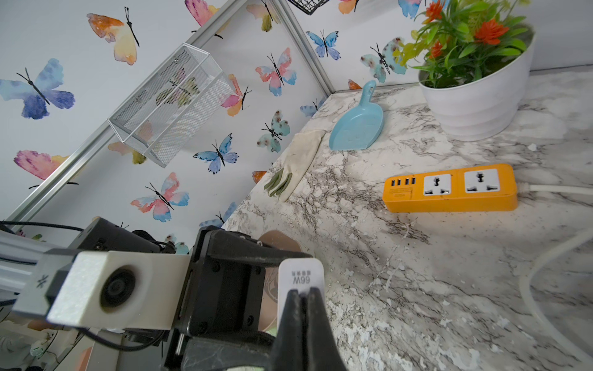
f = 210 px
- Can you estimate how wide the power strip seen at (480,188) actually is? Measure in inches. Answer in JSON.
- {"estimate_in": 2.2}
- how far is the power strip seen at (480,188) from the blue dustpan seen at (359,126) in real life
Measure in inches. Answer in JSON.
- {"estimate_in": 12.8}
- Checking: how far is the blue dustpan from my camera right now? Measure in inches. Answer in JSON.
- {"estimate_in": 21.5}
